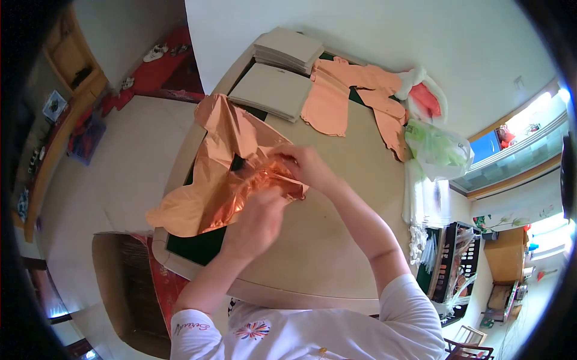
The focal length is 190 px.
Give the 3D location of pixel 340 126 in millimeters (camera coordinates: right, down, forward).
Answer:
(139, -153, 520)

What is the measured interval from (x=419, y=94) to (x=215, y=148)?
837mm

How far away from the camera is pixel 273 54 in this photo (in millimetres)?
503

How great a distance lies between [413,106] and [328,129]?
0.443 metres

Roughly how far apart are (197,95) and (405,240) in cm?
155.3

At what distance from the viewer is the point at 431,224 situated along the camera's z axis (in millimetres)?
487

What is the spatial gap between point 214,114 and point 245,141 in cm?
13.8

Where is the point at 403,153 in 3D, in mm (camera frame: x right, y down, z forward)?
(383, -89, 560)

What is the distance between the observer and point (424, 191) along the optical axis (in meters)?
0.514

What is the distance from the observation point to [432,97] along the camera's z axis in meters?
0.609

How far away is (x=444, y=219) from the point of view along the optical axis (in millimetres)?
492

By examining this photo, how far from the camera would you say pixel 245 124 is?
0.435 m

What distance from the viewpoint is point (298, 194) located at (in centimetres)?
43.9

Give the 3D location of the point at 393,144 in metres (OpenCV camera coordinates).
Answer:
(0.339, -0.116, 0.553)

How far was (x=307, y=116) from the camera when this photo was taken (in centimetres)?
50.7

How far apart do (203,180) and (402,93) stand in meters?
0.807

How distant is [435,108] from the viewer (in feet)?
1.999
